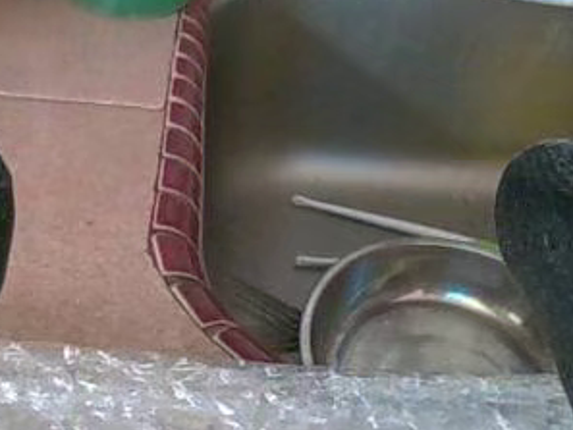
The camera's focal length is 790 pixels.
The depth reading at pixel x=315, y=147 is 51cm.
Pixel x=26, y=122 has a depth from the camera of 28cm.
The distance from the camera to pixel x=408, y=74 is 49cm.
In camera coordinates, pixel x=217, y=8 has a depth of 41cm.
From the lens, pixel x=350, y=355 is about 43cm away.
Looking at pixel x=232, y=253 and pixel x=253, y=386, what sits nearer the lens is pixel x=253, y=386.
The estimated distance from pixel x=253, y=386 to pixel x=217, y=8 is 28cm.
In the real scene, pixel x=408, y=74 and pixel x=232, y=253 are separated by 16cm, point to point.
